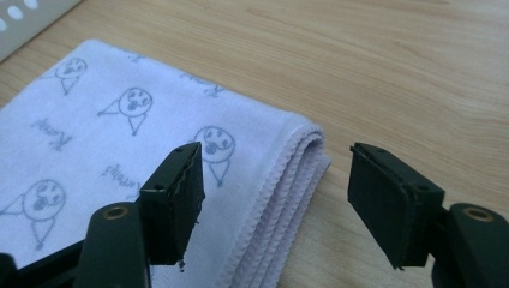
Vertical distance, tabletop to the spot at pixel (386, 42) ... 0 cm.
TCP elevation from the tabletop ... 3 cm.
